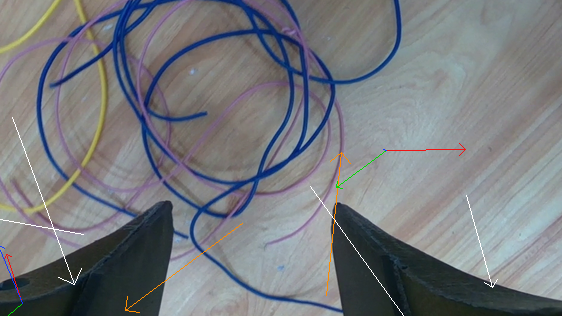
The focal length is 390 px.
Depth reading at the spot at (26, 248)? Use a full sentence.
The distance from the camera to the spot at (26, 248) is 184 mm.
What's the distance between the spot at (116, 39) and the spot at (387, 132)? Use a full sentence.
The estimated distance from the spot at (387, 132) to the spot at (116, 39) is 129 mm.
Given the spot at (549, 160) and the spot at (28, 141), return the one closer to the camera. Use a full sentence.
Of the spot at (549, 160) and the spot at (28, 141), the shallower in depth is the spot at (28, 141).
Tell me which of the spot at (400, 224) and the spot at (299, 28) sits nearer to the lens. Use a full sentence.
Looking at the spot at (400, 224) and the spot at (299, 28), what sits nearer the lens is the spot at (299, 28).
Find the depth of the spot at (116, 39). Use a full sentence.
In this image, the depth of the spot at (116, 39) is roughly 160 mm.
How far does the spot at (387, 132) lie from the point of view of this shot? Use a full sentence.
The picture puts the spot at (387, 132) at a depth of 190 mm.
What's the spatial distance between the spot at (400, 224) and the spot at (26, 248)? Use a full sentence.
The Euclidean distance from the spot at (400, 224) to the spot at (26, 248) measures 189 mm.
